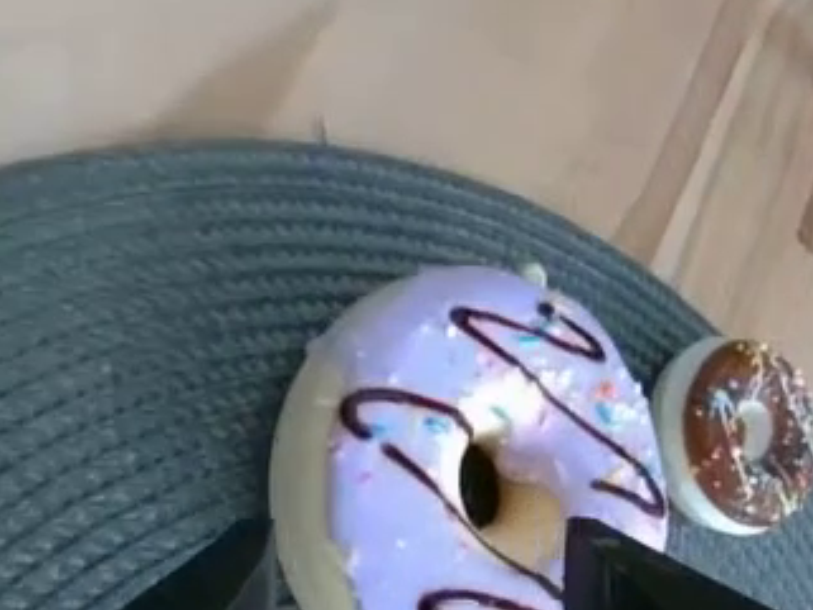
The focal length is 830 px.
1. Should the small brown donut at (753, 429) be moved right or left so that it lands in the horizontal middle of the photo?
Left
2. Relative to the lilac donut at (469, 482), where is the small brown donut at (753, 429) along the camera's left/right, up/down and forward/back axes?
Right: 7.4 centimeters, then up: 0.9 centimeters, then forward: 4.7 centimeters
